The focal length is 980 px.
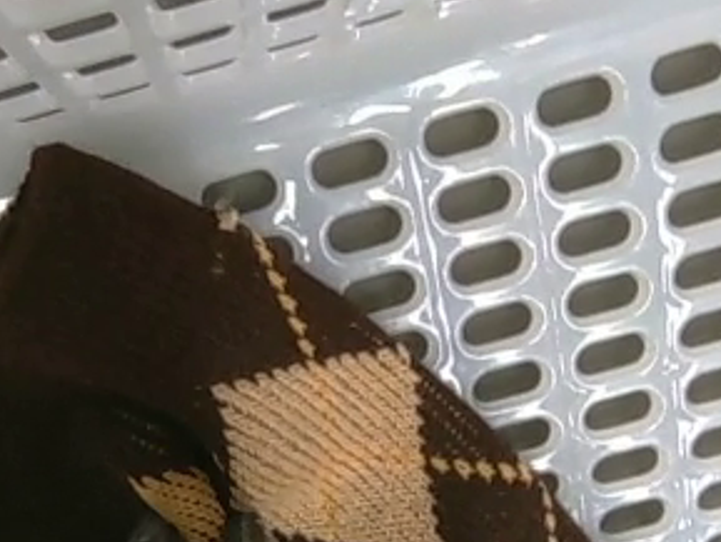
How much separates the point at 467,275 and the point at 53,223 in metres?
0.06

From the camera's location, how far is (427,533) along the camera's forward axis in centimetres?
15.1

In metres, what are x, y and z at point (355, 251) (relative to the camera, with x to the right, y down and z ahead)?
(-0.001, -0.003, 0.143)

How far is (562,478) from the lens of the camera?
157 millimetres

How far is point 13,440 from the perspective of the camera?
128 mm

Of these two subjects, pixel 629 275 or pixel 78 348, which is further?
pixel 629 275

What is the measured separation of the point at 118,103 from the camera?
12.1 cm

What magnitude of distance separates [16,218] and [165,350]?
0.087ft

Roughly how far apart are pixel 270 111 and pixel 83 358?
4.2cm

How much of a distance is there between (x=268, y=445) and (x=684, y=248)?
0.219 ft

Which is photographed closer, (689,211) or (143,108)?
(143,108)

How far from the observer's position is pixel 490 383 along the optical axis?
0.15 metres

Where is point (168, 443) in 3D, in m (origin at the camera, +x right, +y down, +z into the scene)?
(-0.027, 0.024, 0.135)

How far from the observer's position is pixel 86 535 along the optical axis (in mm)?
134

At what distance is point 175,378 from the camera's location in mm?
132

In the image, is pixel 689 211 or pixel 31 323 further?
pixel 689 211

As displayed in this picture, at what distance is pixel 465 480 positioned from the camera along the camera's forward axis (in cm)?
15.1

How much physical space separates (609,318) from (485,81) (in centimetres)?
4.0

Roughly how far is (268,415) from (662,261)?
0.203 feet

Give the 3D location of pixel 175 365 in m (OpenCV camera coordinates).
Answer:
(-0.025, 0.013, 0.132)

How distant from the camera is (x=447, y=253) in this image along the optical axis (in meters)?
0.14
